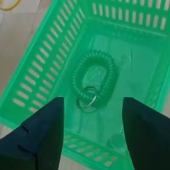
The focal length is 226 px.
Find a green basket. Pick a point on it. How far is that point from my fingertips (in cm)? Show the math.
Where the fingertips would meet: at (92, 107), depth: about 11.0 cm
Green basket: at (55, 17), depth: about 20.2 cm
Forward = object depth - fingertip depth = 20.2 - 11.0 = 9.2 cm
Right of the fingertips: about -2.5 cm
Down from the fingertips: about -6.4 cm
Total distance = sqrt(forward^2 + right^2 + down^2) = sqrt(9.2^2 + (-2.5)^2 + (-6.4)^2) = 11.5 cm
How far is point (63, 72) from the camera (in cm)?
22.9
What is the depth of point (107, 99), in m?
0.209
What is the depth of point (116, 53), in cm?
22.7
